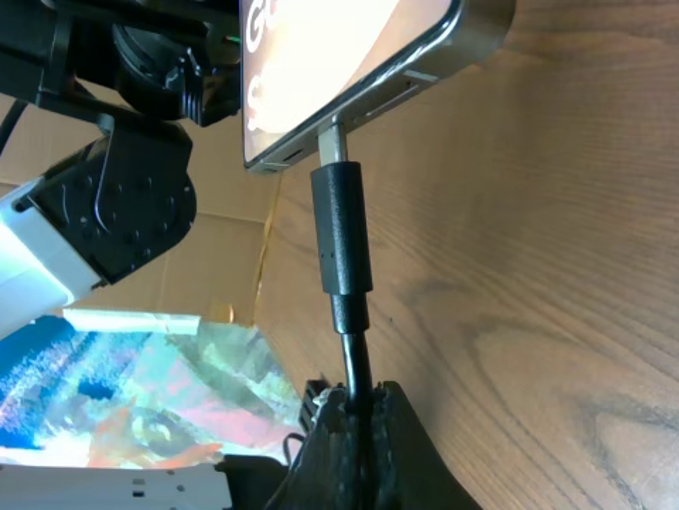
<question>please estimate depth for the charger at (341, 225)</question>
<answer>roughly 8.3 cm</answer>
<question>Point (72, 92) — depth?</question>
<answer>roughly 21.2 cm</answer>
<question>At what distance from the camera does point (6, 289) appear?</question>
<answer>roughly 21.7 cm</answer>
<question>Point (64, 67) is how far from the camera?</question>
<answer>roughly 20.0 cm</answer>
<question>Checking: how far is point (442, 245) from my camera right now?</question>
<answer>roughly 40.9 cm</answer>
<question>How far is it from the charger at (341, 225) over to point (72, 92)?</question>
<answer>roughly 19.1 cm</answer>
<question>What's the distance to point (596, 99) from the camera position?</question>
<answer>roughly 28.5 cm</answer>
